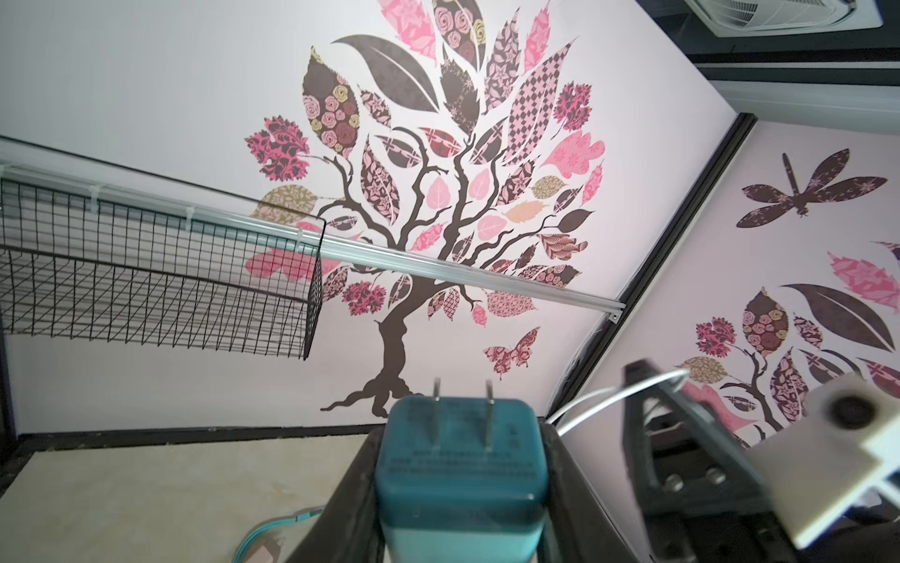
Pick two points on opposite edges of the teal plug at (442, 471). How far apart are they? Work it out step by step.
Actual span ≈ 4.0 cm
Edge pixels: (375, 471), (547, 471)
Span in the image = 547 - 375 = 172 px
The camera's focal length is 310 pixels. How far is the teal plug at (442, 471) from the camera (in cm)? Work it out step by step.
Distance from the camera = focal length · actual span / span in the image = 310 · 4.0 / 172 = 7.2 cm
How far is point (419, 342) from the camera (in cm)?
74.4
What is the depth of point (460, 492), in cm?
7.0
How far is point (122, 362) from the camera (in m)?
0.513
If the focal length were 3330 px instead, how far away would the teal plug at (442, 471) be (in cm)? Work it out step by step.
Distance from the camera = focal length · actual span / span in the image = 3330 · 4.0 / 172 = 77.4 cm
